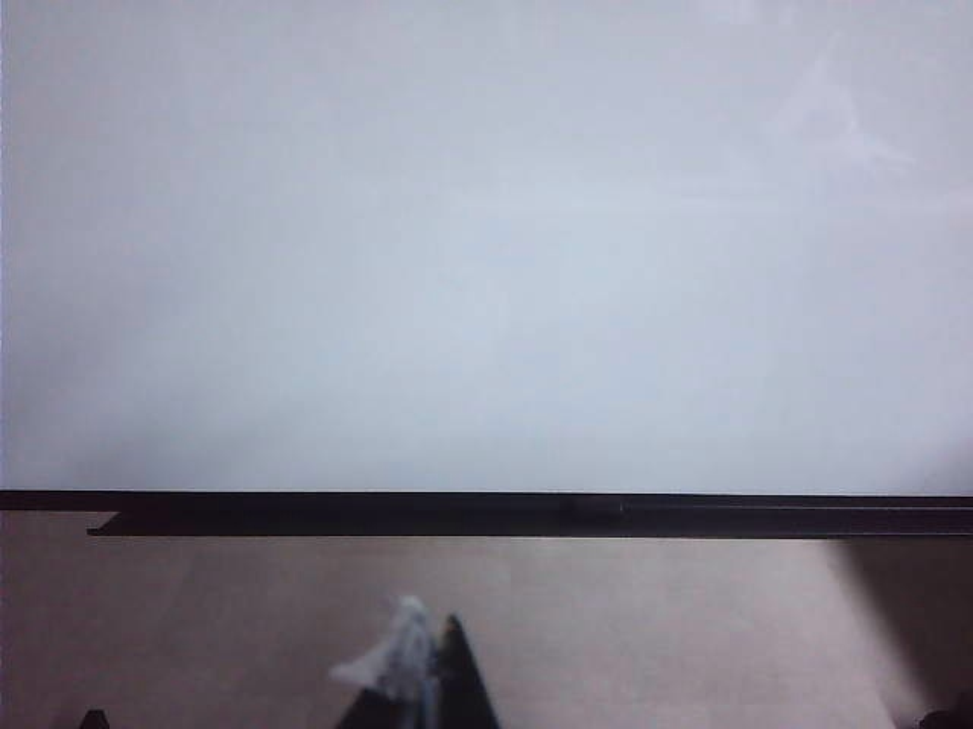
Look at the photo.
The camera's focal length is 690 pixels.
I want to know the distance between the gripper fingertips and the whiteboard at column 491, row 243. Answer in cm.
31.0cm.
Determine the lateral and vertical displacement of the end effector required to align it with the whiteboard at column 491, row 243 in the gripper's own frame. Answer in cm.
Right by 0.2cm, down by 4.8cm.
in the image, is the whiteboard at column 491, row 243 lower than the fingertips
No.
